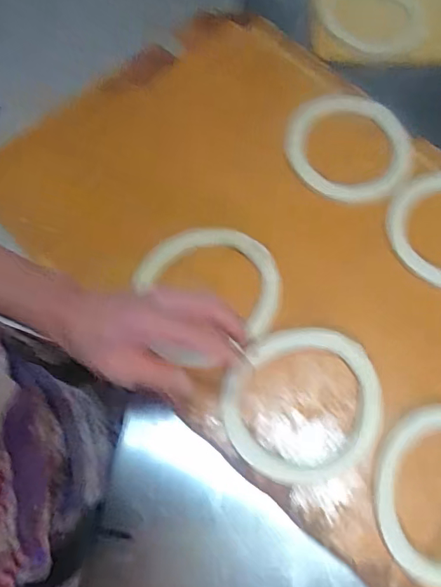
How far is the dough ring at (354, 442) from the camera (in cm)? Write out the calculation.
Endpoints: (219, 406), (383, 406)
Actual span ≈ 16.1 cm
Span in the image = 383 - 219 = 164 px
Focal length ≈ 490 px
Distance from the camera = focal length × actual span / span in the image = 490 × 16.1 / 164 = 48.1 cm
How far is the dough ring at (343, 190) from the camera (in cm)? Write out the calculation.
Endpoints: (284, 149), (413, 149)
Actual span ≈ 15.7 cm
Span in the image = 413 - 284 = 129 px
Distance from the camera = focal length × actual span / span in the image = 490 × 15.7 / 129 = 59.6 cm
